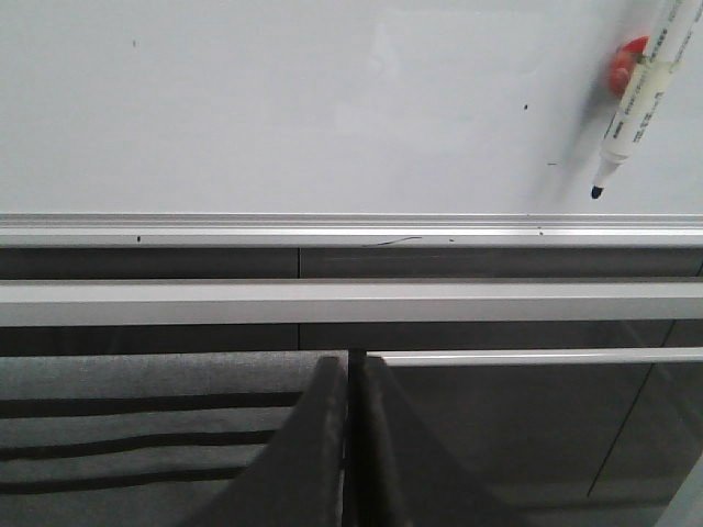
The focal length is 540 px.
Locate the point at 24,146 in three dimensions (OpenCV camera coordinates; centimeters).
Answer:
(-14.9, -4.3, 24.9)

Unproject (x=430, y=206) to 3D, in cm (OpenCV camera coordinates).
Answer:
(4.0, -1.8, 27.8)

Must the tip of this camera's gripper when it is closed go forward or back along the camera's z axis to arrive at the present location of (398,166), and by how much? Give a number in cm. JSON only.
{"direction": "forward", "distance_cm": 14.8}

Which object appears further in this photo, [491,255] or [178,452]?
[178,452]

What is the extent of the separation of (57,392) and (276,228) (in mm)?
167

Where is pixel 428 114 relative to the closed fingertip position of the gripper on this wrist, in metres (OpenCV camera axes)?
(0.036, -0.092, 0.136)

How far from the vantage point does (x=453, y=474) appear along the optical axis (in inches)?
2.85

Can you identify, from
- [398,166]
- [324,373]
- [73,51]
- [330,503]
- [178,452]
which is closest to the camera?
[330,503]

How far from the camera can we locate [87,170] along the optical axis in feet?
0.842

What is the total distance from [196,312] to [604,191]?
22.4 cm

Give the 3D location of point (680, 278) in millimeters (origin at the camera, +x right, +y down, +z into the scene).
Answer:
(191, 21, 319)

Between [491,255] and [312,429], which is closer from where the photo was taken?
[312,429]

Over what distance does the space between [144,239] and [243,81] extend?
9.6cm

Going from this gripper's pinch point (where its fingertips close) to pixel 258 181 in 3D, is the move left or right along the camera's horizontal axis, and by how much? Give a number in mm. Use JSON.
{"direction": "left", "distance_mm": 45}

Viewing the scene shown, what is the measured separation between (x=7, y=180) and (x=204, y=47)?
0.116 metres

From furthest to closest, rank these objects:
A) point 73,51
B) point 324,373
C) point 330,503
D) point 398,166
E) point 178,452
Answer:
point 178,452 > point 398,166 > point 73,51 > point 324,373 > point 330,503

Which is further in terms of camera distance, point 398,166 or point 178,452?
point 178,452

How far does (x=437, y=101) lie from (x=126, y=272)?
0.605 ft

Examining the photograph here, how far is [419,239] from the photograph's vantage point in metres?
0.283

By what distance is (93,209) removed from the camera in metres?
0.267

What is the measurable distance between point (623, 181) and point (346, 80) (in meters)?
0.152

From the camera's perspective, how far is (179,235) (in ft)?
0.898

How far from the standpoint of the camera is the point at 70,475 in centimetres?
36.0

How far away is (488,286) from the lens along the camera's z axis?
0.315 metres

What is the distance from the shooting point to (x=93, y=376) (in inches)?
12.34

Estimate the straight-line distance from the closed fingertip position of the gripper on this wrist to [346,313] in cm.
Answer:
19.3

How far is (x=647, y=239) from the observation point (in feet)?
0.962
